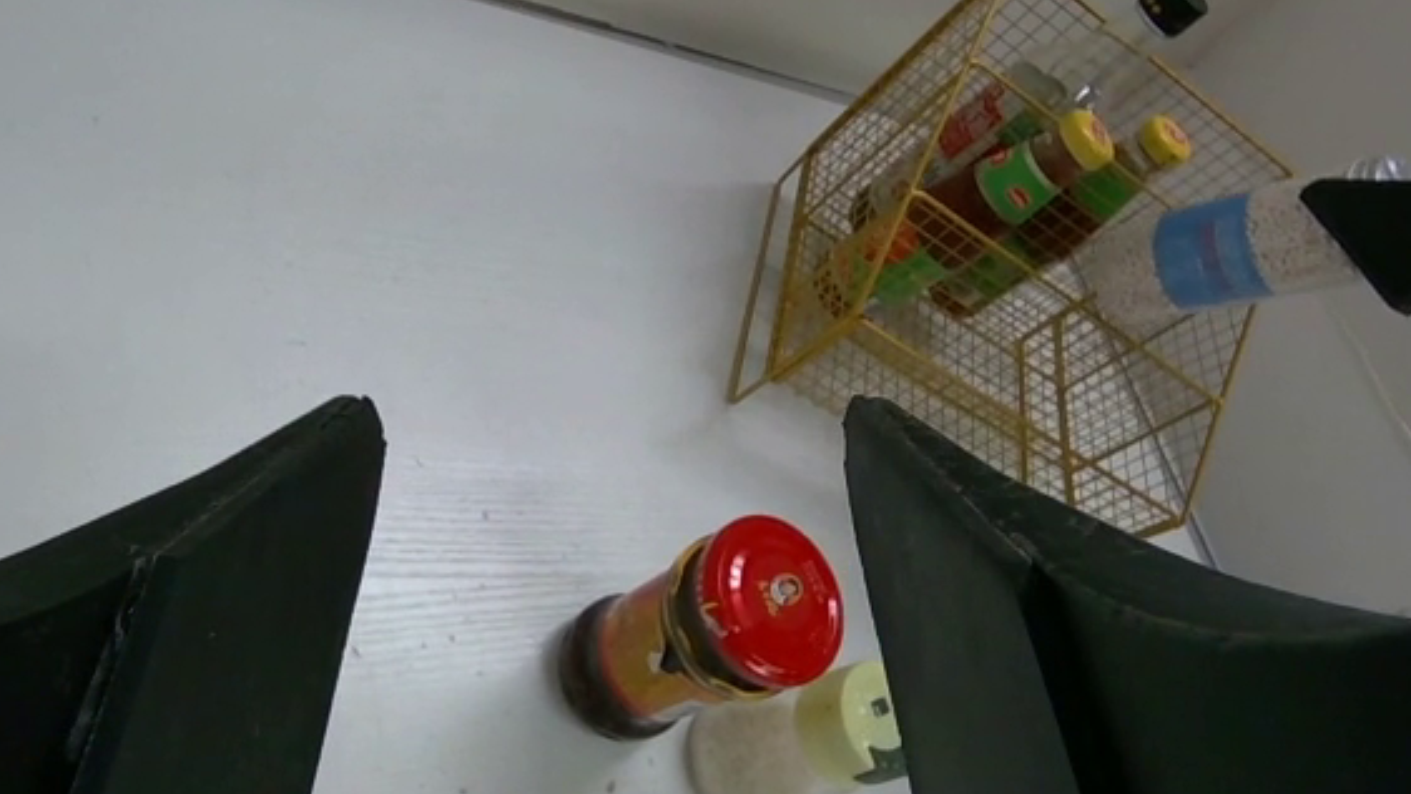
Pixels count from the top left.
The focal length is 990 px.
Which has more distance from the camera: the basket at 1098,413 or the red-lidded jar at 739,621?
The basket
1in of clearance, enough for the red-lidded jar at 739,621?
Nope
